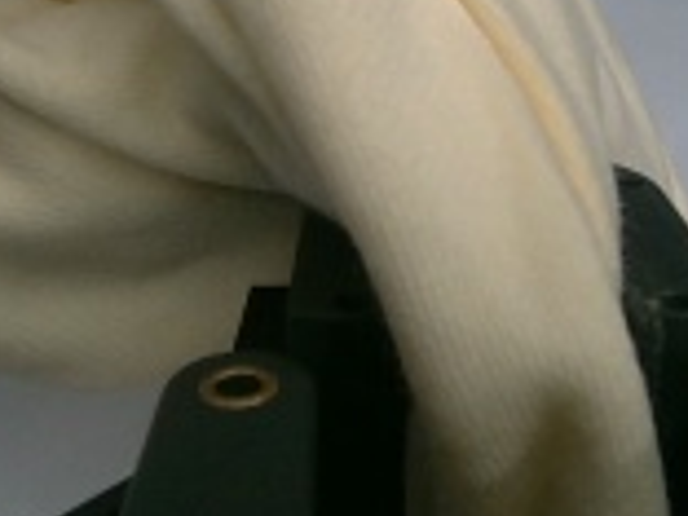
Give me the depth of the surface at (169, 315).
[1] 0.4 inches
[2] 4.3 inches
[3] 2.0 inches
[4] 0.9 inches
=> [2] 4.3 inches
Please tell me the depth of the surface at (24, 174) as seen from the camera.
[1] 6.5 inches
[2] 3.7 inches
=> [2] 3.7 inches
distance the surface at (24, 174) and the surface at (50, 72)
=> 0.4 inches
So how far away from us is the surface at (174, 412) in this picture?
[1] 1.3 inches
[2] 2.8 inches
[3] 5.8 inches
=> [2] 2.8 inches
Tell me the distance between the camera and the surface at (663, 324).
[1] 3.1 inches
[2] 1.7 inches
=> [1] 3.1 inches
is the surface at (478, 205) further away than 5 inches from cam
[1] No
[2] Yes
=> [1] No
For this image, determine the depth of the surface at (557, 478).
[1] 3.0 inches
[2] 4.6 inches
=> [1] 3.0 inches
Tell me how far into the scene the surface at (50, 72) sits, measured from the camera.
[1] 1.9 inches
[2] 12.2 inches
[3] 6.6 inches
[4] 3.5 inches
=> [4] 3.5 inches
